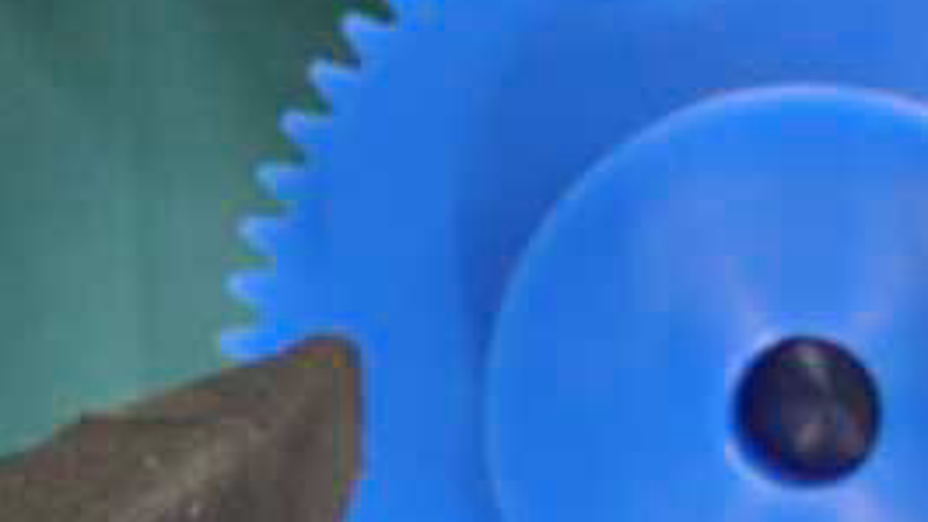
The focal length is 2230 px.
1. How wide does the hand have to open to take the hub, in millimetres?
11 mm, roughly.
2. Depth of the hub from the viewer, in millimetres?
That's 166 mm.
